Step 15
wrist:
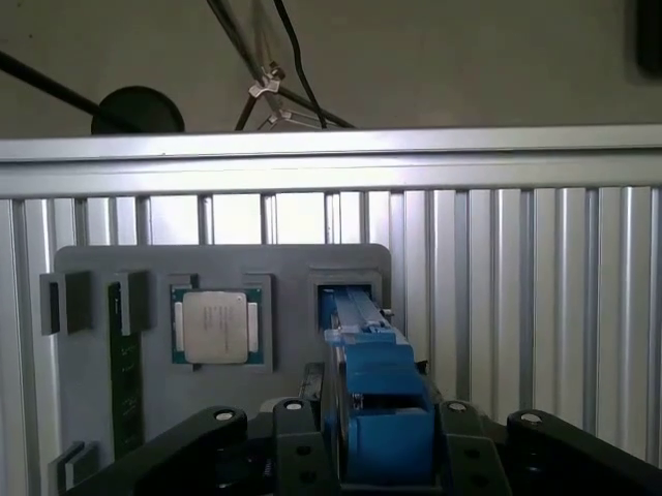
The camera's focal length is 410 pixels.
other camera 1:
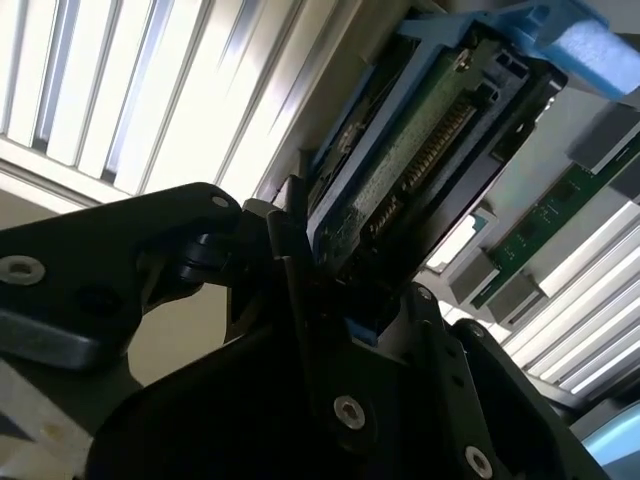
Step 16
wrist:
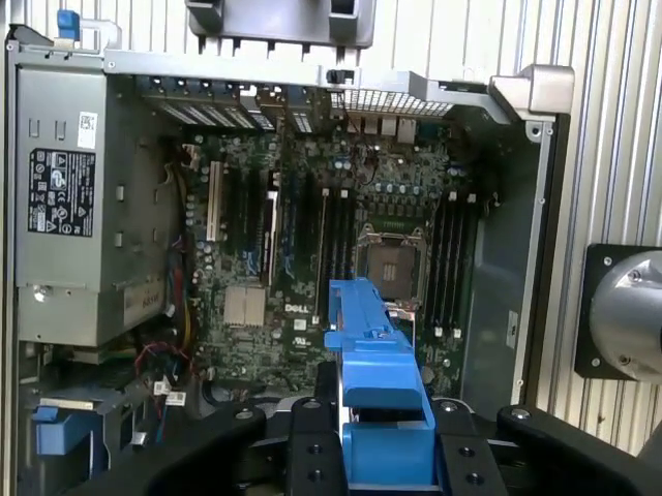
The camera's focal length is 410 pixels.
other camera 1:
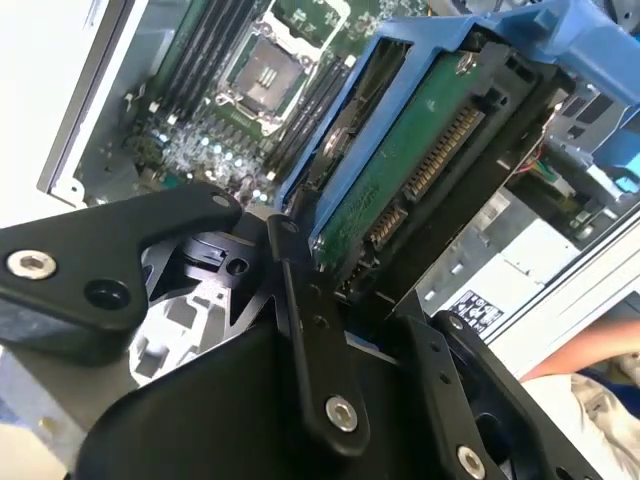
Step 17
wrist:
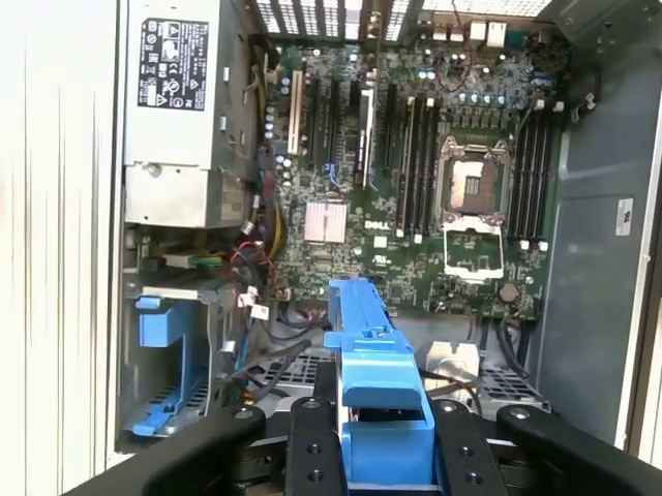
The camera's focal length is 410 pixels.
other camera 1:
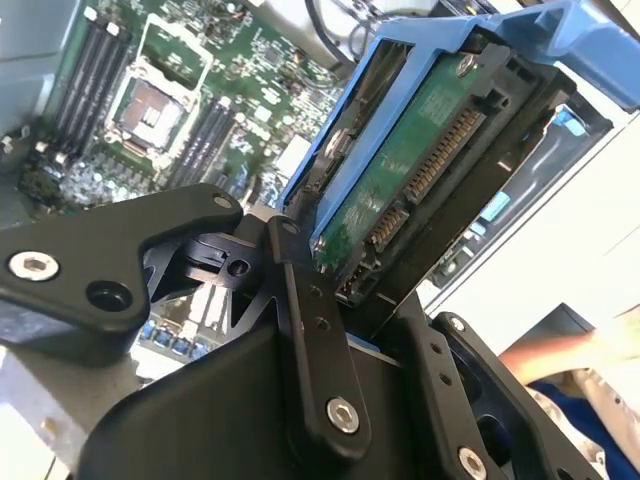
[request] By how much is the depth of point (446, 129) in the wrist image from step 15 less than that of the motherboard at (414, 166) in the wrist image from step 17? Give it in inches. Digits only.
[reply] 7.6
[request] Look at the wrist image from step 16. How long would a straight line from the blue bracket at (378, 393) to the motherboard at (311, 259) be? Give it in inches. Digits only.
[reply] 14.2
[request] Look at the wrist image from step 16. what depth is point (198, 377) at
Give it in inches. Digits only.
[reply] 18.5
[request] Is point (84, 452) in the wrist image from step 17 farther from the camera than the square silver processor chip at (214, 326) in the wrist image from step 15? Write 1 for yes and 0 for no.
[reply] 1
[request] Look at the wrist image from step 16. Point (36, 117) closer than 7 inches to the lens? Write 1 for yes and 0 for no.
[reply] 0
